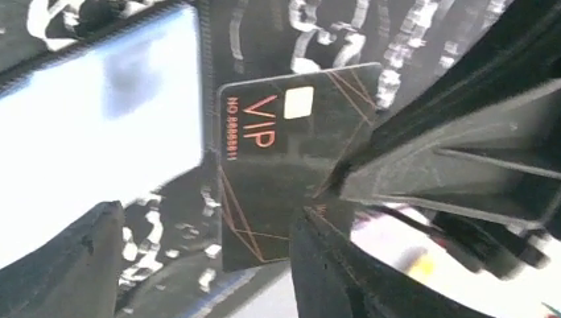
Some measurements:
Which sits in front relative to the camera, the surface at x=511, y=255 or the surface at x=38, y=228? -> The closer one is the surface at x=38, y=228.
What's the camera depth reading for the surface at x=189, y=48? -> Maybe 0.245 m.
What's the camera's distance to the surface at x=37, y=28? -> It's 0.192 m away.
Between the surface at x=70, y=90 and the surface at x=440, y=230, which is at greater depth? -> The farther one is the surface at x=440, y=230.
Let me know the depth of the surface at x=528, y=86. -> The camera is 0.191 m from the surface at x=528, y=86.
I need the actual distance from the surface at x=189, y=48 to the surface at x=511, y=255, not the on-screen one. -> My estimate is 0.331 m.
